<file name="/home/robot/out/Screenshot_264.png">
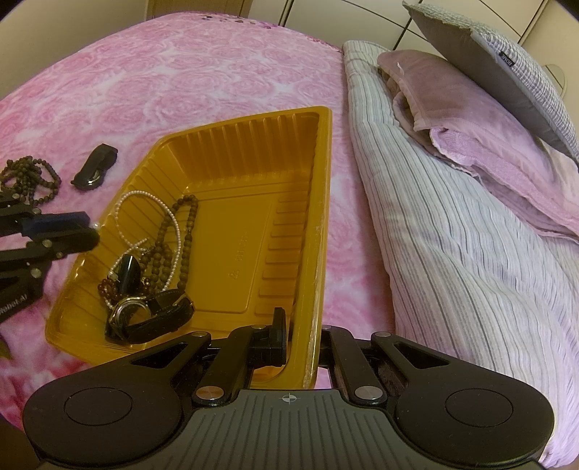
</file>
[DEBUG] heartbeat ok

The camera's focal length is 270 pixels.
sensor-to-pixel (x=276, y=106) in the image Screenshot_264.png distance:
19.6 inches
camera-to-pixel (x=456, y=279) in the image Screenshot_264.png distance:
8.5 inches
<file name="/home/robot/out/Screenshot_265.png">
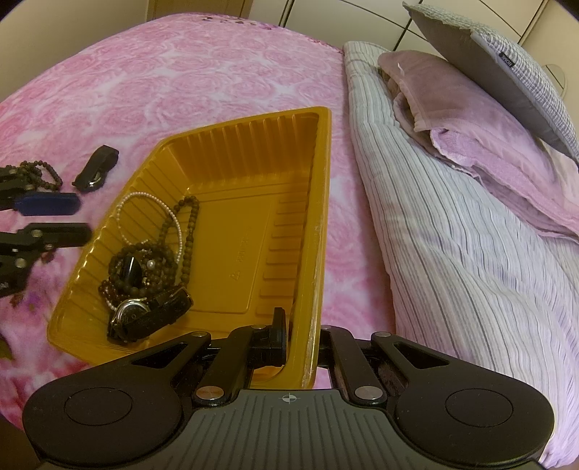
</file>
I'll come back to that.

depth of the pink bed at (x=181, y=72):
19.4 inches
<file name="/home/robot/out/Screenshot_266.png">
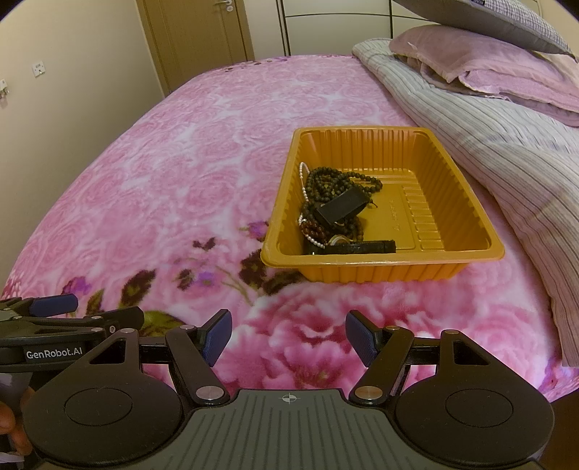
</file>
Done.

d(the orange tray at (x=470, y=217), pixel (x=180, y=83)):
102.9 inches
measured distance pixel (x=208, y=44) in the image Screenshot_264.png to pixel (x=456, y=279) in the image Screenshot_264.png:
34.2 inches
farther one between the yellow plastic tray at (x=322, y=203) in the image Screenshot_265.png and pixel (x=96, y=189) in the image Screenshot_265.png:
pixel (x=96, y=189) in the image Screenshot_265.png
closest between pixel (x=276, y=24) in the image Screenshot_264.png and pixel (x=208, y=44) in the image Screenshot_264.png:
pixel (x=208, y=44) in the image Screenshot_264.png
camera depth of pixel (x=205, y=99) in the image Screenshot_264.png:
17.5 inches
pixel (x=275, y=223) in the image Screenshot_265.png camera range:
9.8 inches
